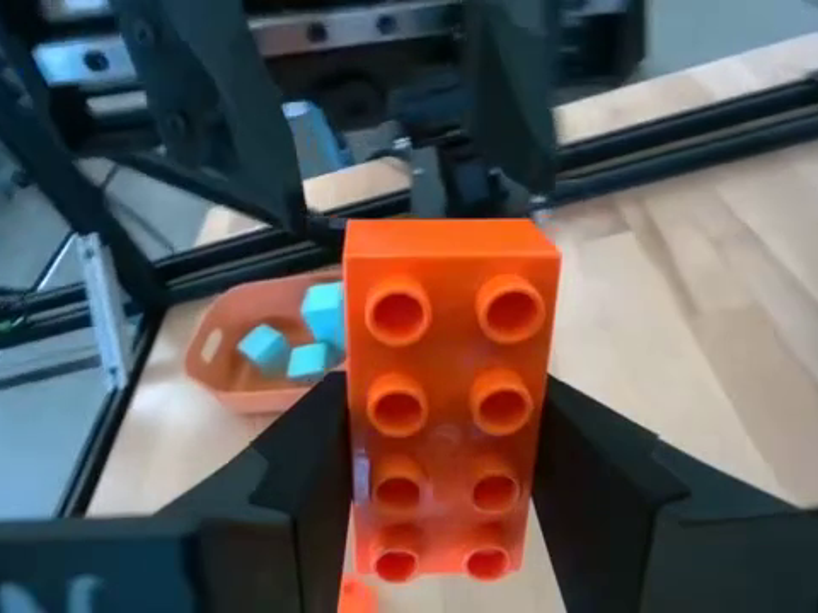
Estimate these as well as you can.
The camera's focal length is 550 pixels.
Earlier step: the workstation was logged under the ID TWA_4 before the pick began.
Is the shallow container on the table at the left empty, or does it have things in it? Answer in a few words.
It has things in it
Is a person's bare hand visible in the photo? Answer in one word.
No
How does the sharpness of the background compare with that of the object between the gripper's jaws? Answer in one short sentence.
The background is blurrier than the held object.
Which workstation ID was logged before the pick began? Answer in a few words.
TWA_4
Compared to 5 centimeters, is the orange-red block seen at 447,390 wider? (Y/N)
N
